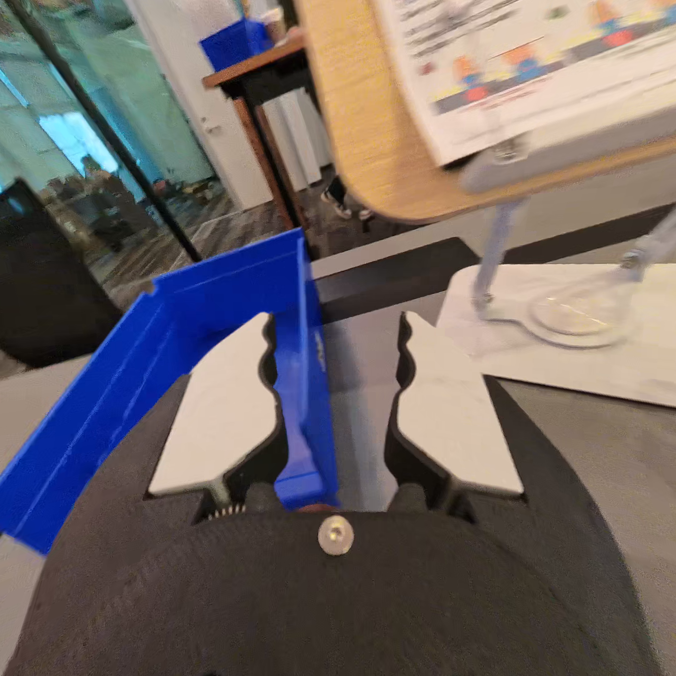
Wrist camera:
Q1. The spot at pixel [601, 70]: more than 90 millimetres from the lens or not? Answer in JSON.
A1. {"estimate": true}

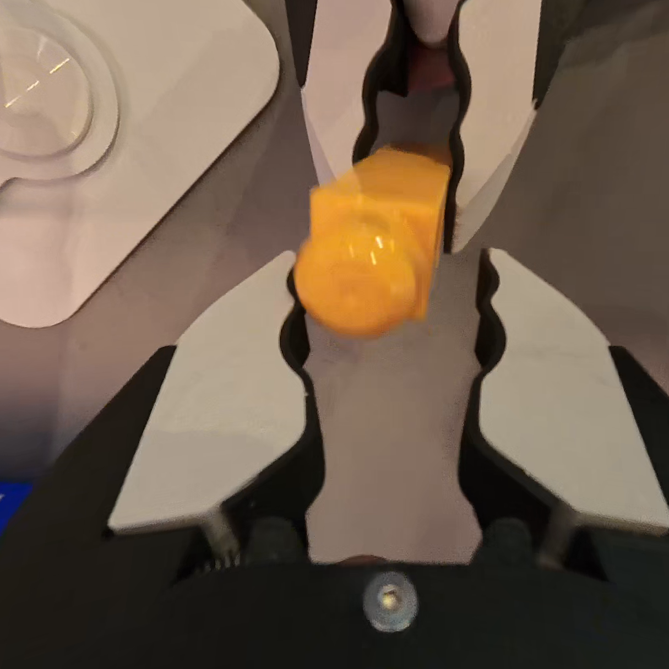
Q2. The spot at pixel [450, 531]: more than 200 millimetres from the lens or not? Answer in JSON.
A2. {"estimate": true}

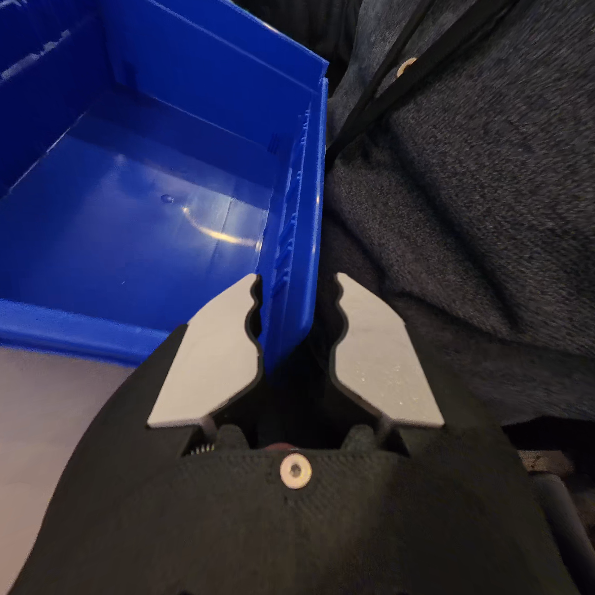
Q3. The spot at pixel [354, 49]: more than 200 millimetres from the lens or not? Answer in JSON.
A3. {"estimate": true}

